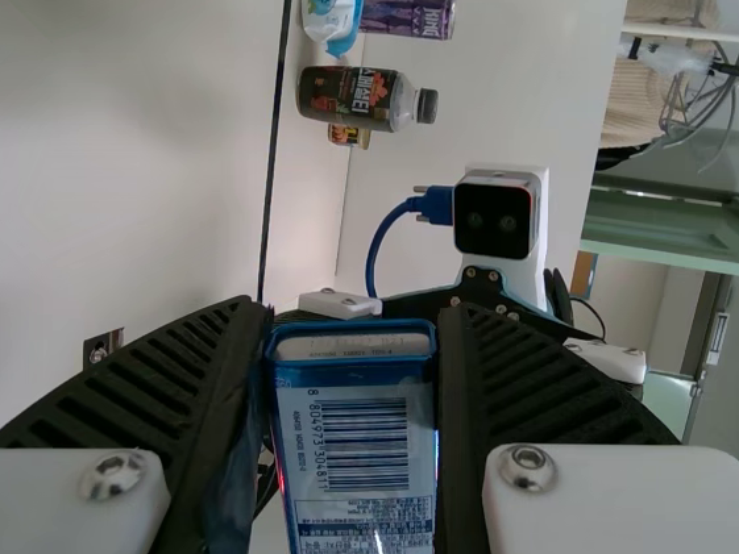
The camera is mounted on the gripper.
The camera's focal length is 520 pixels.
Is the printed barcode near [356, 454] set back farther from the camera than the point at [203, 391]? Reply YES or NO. YES.
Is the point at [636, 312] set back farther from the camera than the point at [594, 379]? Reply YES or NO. YES.
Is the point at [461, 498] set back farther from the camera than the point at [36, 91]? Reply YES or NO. NO.
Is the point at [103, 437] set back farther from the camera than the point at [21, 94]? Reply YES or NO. NO.
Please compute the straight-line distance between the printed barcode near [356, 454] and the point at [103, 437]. 5.4 cm.
